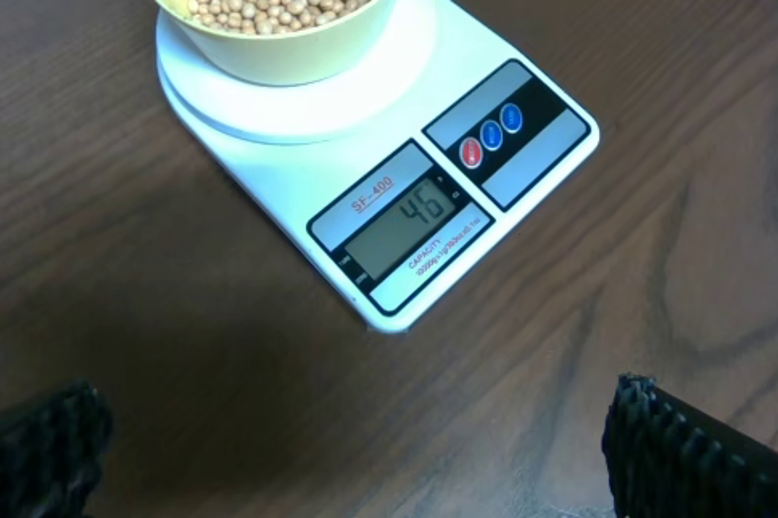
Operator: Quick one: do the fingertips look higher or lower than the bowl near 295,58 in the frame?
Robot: In the frame, the fingertips appear lower than the bowl near 295,58.
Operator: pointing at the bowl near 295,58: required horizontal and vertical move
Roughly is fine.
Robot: The in-plane displacement between the gripper axis and the bowl near 295,58 amounts to 3 centimeters left and 4 centimeters up.
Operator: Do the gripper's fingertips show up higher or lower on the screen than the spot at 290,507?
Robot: The gripper's fingertips are higher in the shot.
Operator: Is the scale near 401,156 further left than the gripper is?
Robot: no
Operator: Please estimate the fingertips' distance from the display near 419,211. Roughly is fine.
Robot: The distance from the fingertips to the display near 419,211 is 15 centimeters.
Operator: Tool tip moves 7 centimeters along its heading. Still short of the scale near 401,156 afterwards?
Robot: yes
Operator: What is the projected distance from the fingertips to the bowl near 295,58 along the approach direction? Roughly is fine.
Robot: The forward offset of the bowl near 295,58 from the gripper's fingertips along the tool axis is 15 centimeters.
